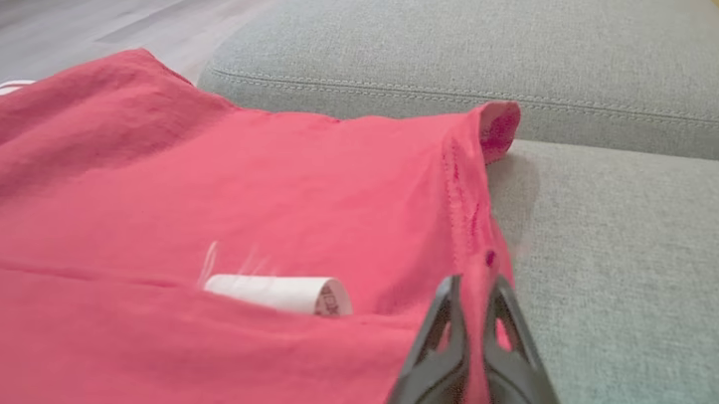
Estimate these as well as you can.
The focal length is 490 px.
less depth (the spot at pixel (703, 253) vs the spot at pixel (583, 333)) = spot at pixel (583, 333)
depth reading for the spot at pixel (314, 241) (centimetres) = 17.1
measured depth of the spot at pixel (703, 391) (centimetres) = 11.1
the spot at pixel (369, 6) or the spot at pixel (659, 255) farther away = spot at pixel (369, 6)
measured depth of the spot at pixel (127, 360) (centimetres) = 13.2
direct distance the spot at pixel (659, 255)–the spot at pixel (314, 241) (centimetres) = 12.2
